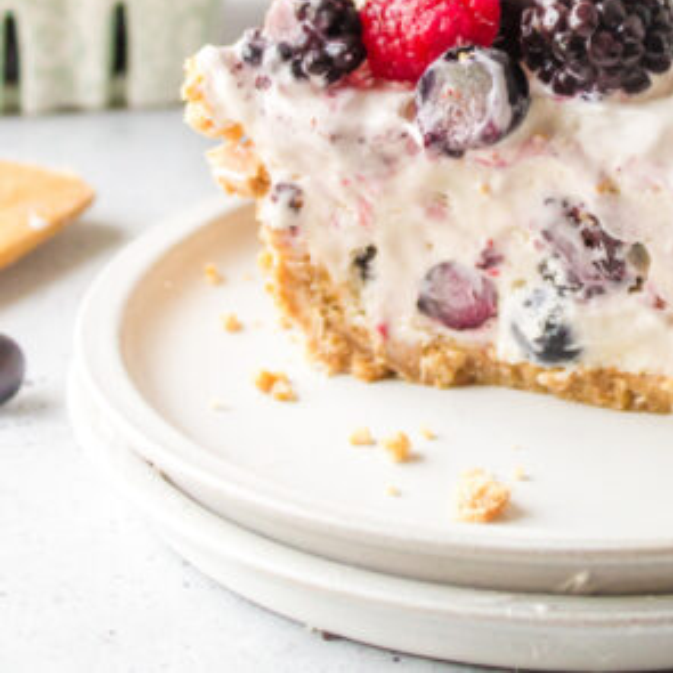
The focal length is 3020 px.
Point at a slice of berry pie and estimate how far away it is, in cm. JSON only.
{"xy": [528, 176], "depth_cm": 48.2}
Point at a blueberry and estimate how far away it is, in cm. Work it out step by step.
Position in the image: (471, 99)
Edges: (420, 131), (521, 69)
Size in the image = sqrt((521 - 420)^2 + (131 - 69)^2) = 119 px
Physical size ≈ 1.8 cm
Distance = focal length * physical size / size in the image = 3020 * 1.8 / 119 = 45.7 cm
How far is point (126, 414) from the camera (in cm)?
46.1
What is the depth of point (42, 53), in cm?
63.7
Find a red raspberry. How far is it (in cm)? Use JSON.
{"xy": [427, 5], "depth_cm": 47.7}
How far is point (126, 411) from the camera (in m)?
0.46
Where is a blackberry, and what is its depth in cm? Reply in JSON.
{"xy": [601, 33], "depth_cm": 47.2}
